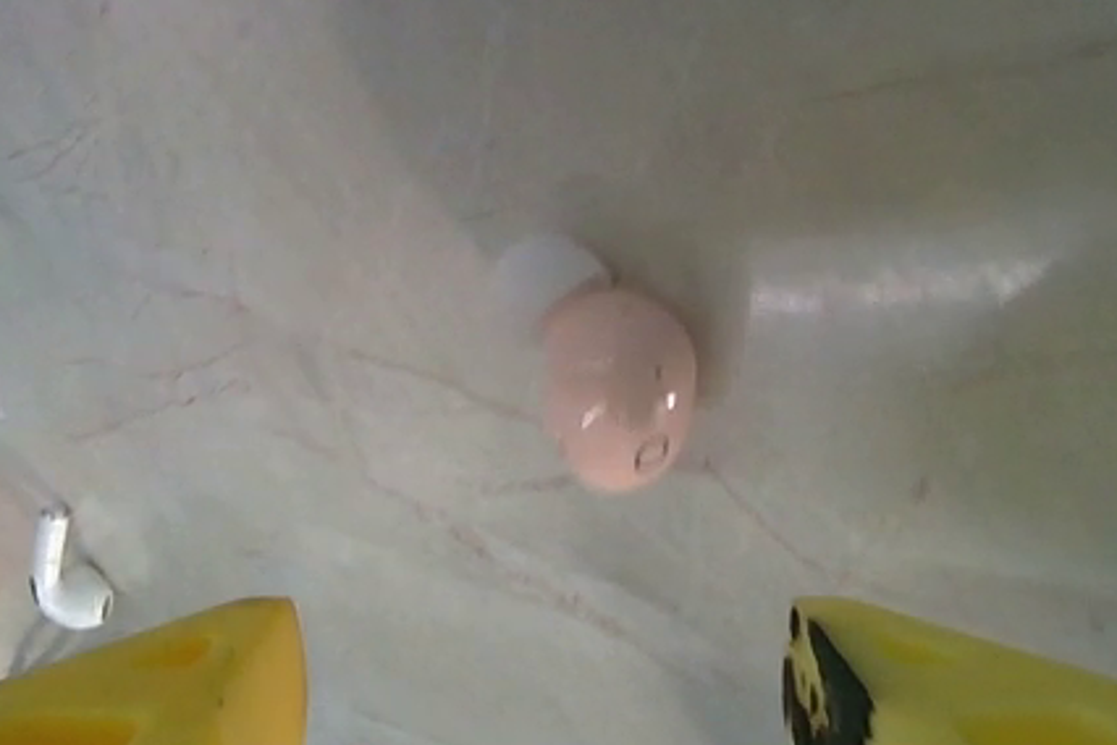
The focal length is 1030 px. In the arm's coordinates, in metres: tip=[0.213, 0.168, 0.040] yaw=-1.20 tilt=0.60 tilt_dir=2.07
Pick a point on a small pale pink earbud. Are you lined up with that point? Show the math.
Small pale pink earbud: at (617, 386)
Going straight down, the gripper lands at: (698, 458)
Gap right in the image ≈ -0.004 m
Gap up in the image ≈ 0.014 m
Image right, in the arm's axes = (cos(yaw), sin(yaw)) = (cos(-1.20), sin(-1.20)) = (0.362, -0.932)
Image up, in the arm's axes = (-sin(yaw), cos(yaw)) = (0.932, 0.362)
Move = gap right × image right + gap up × image up = -0.004 × (0.362, -0.932) + 0.014 × (0.932, 0.362) = (0.012, 0.009) m
New position = tip + move = (0.213, 0.168) + (0.012, 0.009) = (0.225, 0.177) m
Length of the move = √(0.012² + 0.009²) = 0.015 m
Lined up (within 0.02 m)? 0.015 < 0.02, so yes
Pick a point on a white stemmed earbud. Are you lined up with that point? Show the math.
White stemmed earbud: at (66, 575)
Going straight down, the gripper lands at: (698, 458)
Gap right in the image ≈ -0.160 m
Gap up in the image ≈ -0.113 m
Image right, in the arm's axes = (cos(yaw), sin(yaw)) = (cos(-1.20), sin(-1.20)) = (0.362, -0.932)
Image up, in the arm's axes = (-sin(yaw), cos(yaw)) = (0.932, 0.362)
Move = gap right × image right + gap up × image up = -0.160 × (0.362, -0.932) + (-0.113) × (0.932, 0.362) = (-0.163, 0.108) m
New position = tip + move = (0.213, 0.168) + (-0.163, 0.108) = (0.050, 0.276) m
Length of the move = √((-0.163)² + 0.108²) = 0.196 m
Lined up (within 0.02 m)? 0.196 ≥ 0.02, so no
